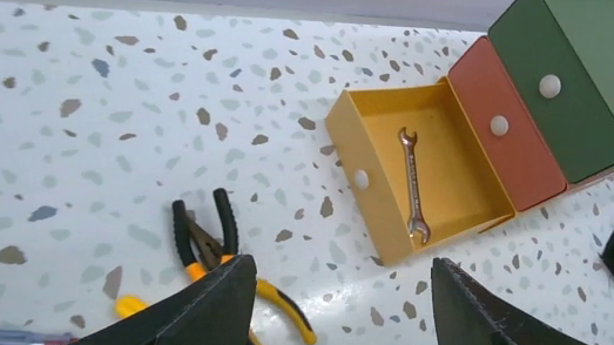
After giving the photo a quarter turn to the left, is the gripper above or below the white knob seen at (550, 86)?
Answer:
below
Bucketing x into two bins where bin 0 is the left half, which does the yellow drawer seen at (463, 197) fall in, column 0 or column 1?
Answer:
column 1
